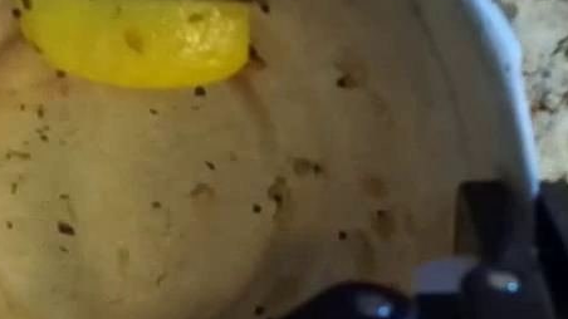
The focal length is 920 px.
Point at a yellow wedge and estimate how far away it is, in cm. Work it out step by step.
Location: (135, 34)
Opposite edges: (19, 24), (251, 51)
Apparent size = sqrt((251 - 19)**2 + (51 - 24)**2) = 234 px
Physical size ~ 5.2 cm
Depth = focal length * physical size / apparent size = 920 * 5.2 / 234 = 20.4 cm
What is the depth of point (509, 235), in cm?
14.4
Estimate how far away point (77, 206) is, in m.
0.24
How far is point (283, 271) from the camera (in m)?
0.24
